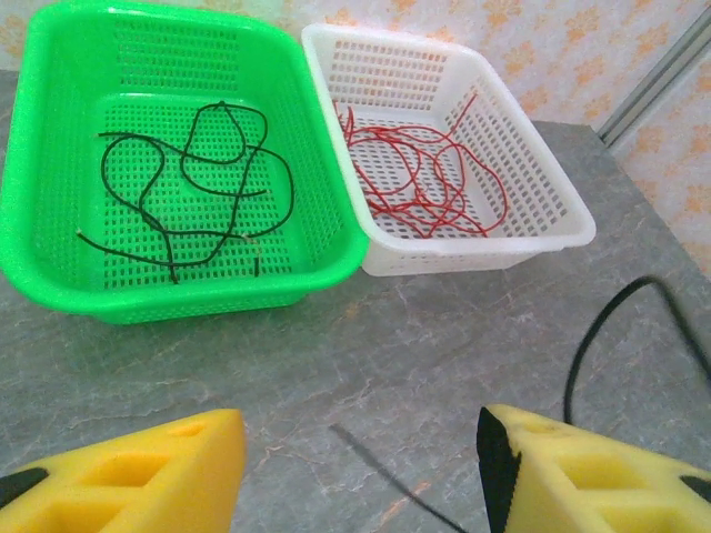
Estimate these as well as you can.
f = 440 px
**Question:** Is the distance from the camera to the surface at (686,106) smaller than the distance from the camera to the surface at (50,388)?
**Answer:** no

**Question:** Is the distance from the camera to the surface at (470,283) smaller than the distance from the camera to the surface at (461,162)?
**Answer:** yes

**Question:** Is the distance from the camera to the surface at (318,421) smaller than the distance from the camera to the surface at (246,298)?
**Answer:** no

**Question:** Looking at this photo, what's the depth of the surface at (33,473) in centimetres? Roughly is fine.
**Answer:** 7 centimetres

